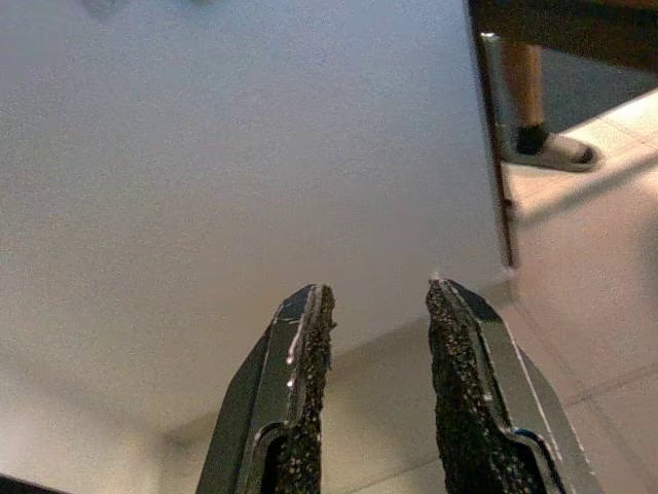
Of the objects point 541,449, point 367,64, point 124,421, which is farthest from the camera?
point 124,421

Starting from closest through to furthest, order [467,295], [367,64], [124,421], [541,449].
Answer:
[541,449], [467,295], [367,64], [124,421]

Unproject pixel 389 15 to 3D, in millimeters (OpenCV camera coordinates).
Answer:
(72, -284, 512)

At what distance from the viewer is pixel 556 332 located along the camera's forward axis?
0.868m

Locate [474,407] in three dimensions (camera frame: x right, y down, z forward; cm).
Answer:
(2.4, 2.7, 7.0)

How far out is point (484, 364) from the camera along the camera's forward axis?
0.247 ft

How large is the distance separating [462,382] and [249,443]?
0.125 ft

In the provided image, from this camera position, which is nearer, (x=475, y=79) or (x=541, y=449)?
(x=541, y=449)

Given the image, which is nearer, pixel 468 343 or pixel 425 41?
pixel 468 343

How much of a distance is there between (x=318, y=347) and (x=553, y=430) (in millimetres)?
46

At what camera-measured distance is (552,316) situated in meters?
0.892

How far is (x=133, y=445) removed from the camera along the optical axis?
878mm

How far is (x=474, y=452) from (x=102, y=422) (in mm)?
957

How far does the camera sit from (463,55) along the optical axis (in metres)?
0.571

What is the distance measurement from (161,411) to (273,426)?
37.08 inches

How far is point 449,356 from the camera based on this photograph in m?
0.083

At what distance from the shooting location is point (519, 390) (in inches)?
2.78

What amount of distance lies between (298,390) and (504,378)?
0.119 feet

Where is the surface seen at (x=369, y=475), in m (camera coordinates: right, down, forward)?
(0.077, 0.453, 0.825)

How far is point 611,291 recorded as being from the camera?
879 millimetres

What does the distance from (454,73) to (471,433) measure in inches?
23.56

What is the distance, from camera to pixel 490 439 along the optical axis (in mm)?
65

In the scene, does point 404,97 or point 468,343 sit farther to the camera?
point 404,97
